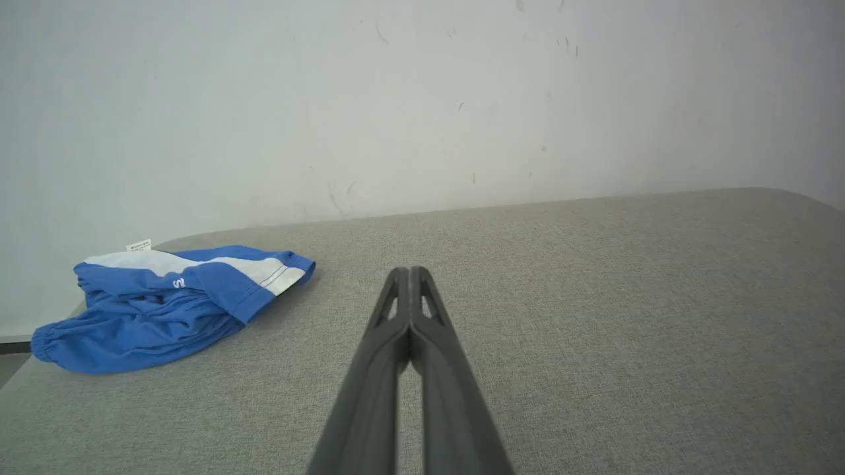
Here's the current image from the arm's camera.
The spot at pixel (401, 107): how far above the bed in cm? It's 10.2 cm up.
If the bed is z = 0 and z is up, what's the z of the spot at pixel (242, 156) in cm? Its height is 4.2 cm.
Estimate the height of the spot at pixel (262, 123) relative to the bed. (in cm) It's 9.4 cm up.
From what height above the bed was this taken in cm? It's 22.4 cm up.
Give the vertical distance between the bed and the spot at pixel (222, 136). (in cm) It's 7.9 cm up.
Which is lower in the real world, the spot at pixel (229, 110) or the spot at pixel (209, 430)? The spot at pixel (209, 430) is lower.
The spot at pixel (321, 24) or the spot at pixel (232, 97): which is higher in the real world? The spot at pixel (321, 24) is higher.
